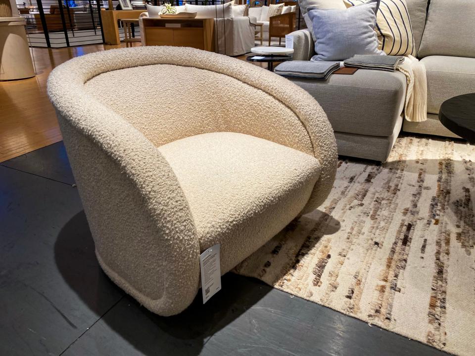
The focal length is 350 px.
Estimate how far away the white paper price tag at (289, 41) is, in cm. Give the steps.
Edges: (289, 34), (289, 48)
Real size ≈ 9.1 cm
Size in pixels = 48 - 34 = 14 px
Depth = focal length · real size / size in pixels = 350 · 9.1 / 14 = 227.5 cm
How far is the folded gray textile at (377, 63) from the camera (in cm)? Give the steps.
Edges: (345, 59), (399, 64)
Real size ≈ 29.9 cm
Size in pixels = √((399 - 345)² + (64 - 59)²) = 54 px
Depth = focal length · real size / size in pixels = 350 · 29.9 / 54 = 193.8 cm
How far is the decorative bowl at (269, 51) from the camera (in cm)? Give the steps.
Edges: (250, 50), (293, 51)
Real size ≈ 27.0 cm
Size in pixels = √((293 - 250)² + (51 - 50)²) = 43 px
Depth = focal length · real size / size in pixels = 350 · 27.0 / 43 = 219.8 cm
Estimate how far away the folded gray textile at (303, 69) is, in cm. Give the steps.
Edges: (274, 68), (336, 70)
Real size ≈ 33.1 cm
Size in pixels = √((336 - 274)² + (70 - 68)²) = 62 px
Depth = focal length · real size / size in pixels = 350 · 33.1 / 62 = 186.9 cm
